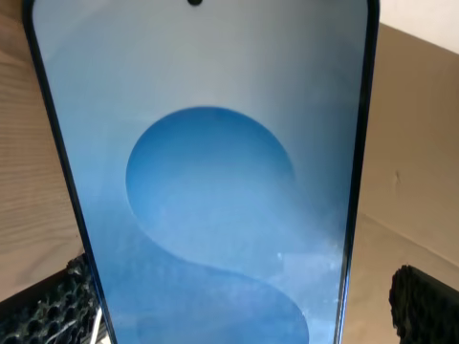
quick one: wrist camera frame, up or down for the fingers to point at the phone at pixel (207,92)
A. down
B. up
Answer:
B
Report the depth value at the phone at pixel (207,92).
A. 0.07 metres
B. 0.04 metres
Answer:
A
